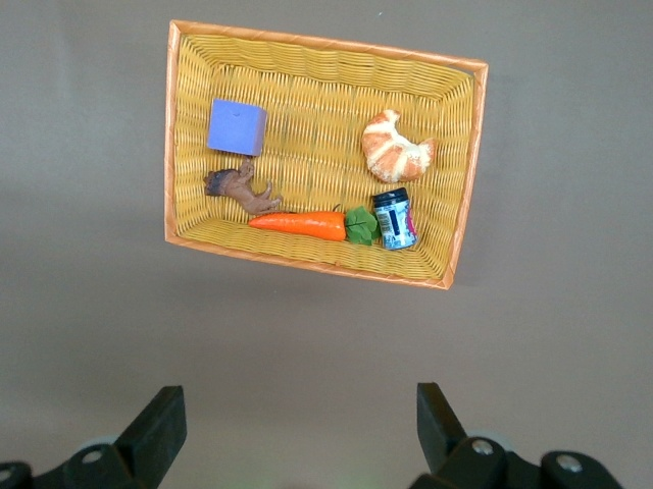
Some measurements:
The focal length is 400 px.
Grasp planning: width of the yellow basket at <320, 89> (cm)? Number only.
39.2
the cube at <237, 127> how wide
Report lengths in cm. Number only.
6.8
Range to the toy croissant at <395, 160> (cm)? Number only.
51.3
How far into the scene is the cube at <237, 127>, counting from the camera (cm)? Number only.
50.7
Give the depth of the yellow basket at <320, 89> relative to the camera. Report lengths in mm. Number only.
544
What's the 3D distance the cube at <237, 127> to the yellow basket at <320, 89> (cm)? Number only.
13.1
